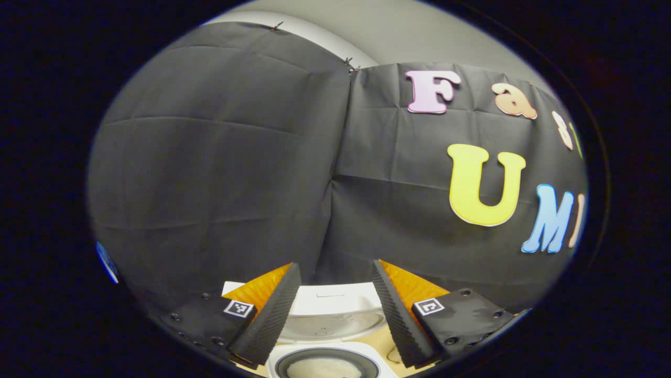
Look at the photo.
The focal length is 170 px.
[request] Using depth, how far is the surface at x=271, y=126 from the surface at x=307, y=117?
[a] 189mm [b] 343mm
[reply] a
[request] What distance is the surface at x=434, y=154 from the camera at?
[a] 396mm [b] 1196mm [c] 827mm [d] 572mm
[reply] d
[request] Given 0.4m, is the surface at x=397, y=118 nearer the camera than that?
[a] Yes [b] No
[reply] b
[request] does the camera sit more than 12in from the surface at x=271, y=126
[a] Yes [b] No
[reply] a
